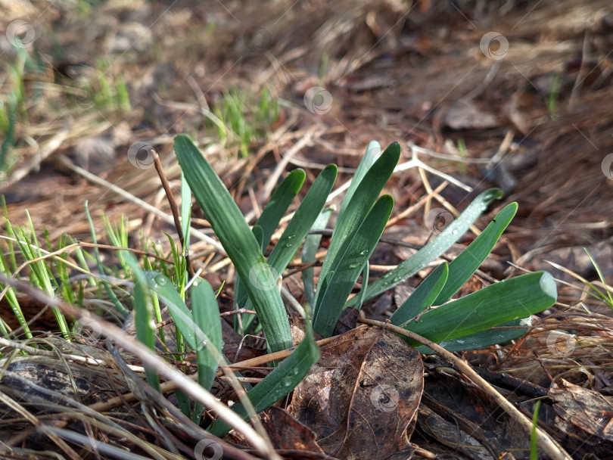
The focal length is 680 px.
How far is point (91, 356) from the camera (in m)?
0.33
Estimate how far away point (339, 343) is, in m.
0.34
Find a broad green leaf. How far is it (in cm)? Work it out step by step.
Position in the image: (235, 240)
Edges: (181, 135), (288, 345)
Apparent size = √((288 − 181)² + (345 − 135)²) = 236 px
True size ≈ 11.0 cm
Depth = focal length × true size / apparent size = 680 × 11.0 / 236 = 31.7 cm
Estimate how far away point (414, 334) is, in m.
0.33
